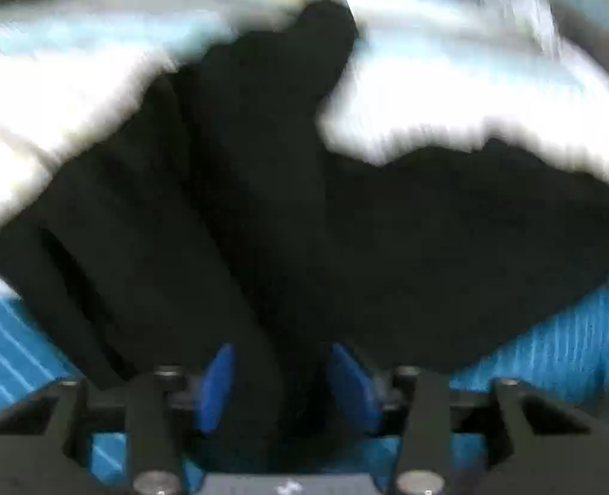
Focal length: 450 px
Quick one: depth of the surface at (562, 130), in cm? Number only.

55.4

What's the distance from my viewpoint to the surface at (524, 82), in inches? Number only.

25.6

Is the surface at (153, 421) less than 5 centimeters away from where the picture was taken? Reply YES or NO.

NO.

